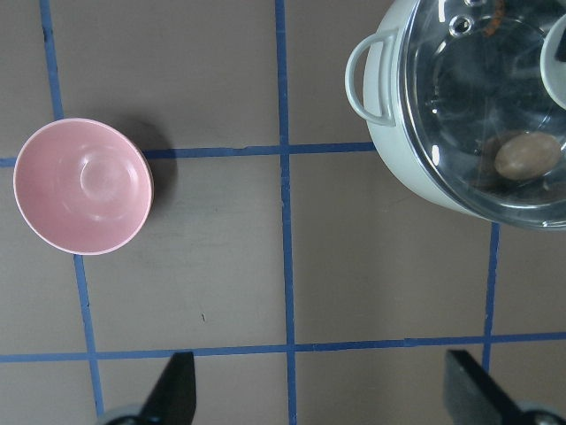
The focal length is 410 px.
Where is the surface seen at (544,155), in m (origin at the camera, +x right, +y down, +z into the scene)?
(0.223, -0.049, 0.352)

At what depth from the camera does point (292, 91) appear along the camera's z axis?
43.9 centimetres

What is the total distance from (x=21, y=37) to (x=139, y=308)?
31.9 cm

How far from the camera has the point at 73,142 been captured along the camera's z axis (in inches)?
16.51

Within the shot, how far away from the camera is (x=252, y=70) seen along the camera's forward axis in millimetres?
434

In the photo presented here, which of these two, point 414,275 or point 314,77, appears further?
point 414,275

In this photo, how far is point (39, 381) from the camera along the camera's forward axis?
501mm

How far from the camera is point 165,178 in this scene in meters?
0.46

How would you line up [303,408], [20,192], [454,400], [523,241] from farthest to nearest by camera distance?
[303,408]
[523,241]
[20,192]
[454,400]

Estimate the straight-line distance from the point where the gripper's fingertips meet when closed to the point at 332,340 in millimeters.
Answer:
352

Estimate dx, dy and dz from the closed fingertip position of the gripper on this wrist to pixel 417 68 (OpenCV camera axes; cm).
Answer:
(8.9, -16.9, 15.6)

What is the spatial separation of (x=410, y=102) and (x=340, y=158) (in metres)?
0.14

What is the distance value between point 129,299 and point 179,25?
312 mm

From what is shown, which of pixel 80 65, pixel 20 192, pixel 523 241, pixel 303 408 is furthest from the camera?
pixel 303 408

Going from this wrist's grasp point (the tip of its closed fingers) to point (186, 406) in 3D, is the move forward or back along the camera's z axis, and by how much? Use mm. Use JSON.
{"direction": "back", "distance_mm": 27}

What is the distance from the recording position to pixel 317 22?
0.42m

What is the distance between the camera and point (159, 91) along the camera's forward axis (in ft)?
1.44

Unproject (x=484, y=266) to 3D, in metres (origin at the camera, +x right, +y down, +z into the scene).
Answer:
(0.231, 0.064, 0.479)

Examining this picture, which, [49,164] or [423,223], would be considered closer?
[49,164]

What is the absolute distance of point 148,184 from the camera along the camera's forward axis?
1.332 feet

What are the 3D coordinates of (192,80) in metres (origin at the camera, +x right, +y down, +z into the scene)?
(-0.101, -0.140, 0.435)

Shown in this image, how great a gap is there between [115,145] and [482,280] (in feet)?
1.44

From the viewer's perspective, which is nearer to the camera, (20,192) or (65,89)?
(20,192)

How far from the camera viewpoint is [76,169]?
440 millimetres

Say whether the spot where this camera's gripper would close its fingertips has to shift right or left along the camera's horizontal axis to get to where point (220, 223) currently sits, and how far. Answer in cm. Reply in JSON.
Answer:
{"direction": "left", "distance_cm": 8.7}

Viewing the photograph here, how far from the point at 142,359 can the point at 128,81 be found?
0.32 metres

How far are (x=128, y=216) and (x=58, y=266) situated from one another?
0.12 m
